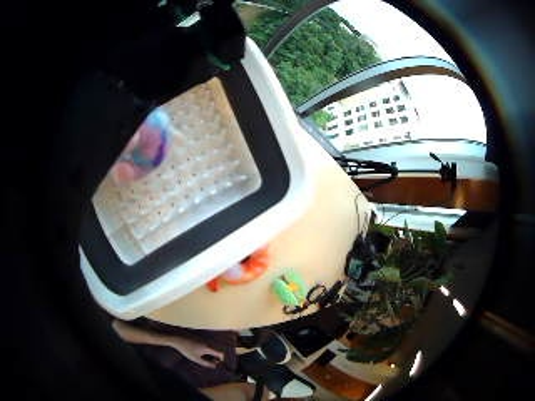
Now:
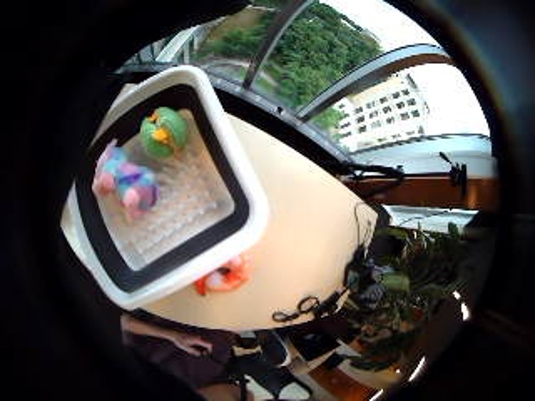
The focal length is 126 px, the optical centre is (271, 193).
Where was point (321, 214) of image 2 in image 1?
[326, 201]
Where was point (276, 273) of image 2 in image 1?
[291, 259]
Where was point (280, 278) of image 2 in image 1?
[294, 265]
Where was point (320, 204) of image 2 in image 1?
[324, 191]
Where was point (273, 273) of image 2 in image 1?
[288, 259]
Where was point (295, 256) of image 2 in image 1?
[306, 241]
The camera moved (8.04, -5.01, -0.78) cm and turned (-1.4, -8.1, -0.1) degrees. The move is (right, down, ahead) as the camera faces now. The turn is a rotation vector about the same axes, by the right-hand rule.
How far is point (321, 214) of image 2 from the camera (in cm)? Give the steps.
Match in image 1: (326, 201)
Lens distortion: small
With the camera's turn undone = (326, 201) rotated by (1.4, 8.1, 0.1) degrees = (349, 199)
Parallax in x = 349 − 321 = 28 px
Pixels from centre = 349 − 271 = 78 px
Depth = (focal length × move right − pixels from centre × move ahead) ÷ parallax = (126 × 8.04 − 78 × (-0.78)) ÷ 28 = (1013.04 − (-60.84)) ÷ 28 = 1073.88 ÷ 28 = 38.4 cm
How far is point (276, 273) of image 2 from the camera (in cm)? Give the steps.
Match in image 1: (291, 259)
Lens distortion: too large to triangulate
Estimated depth ≈ 30.7 cm
